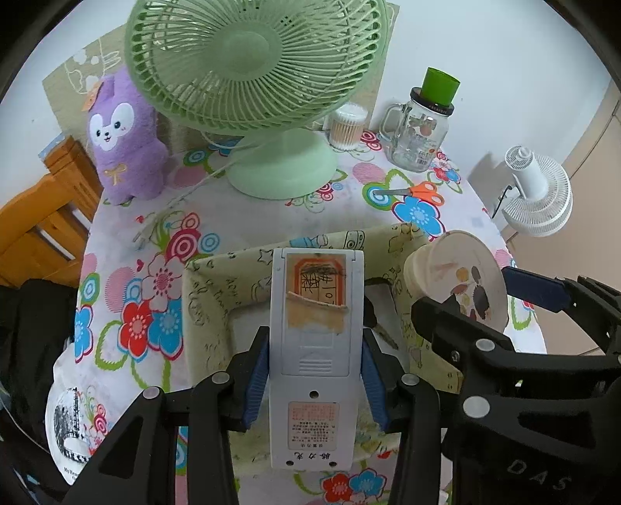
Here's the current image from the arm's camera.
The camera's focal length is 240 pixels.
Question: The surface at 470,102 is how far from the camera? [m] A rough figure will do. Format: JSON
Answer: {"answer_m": 0.37}

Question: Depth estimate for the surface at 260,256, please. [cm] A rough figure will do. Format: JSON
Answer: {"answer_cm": 17}

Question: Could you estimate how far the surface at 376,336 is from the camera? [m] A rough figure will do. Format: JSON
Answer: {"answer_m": 0.24}

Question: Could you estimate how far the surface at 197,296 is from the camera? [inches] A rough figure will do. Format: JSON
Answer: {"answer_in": 6}

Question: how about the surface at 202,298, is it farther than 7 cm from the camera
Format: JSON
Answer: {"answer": true}

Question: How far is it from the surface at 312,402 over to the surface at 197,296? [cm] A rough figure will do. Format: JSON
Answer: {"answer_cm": 11}

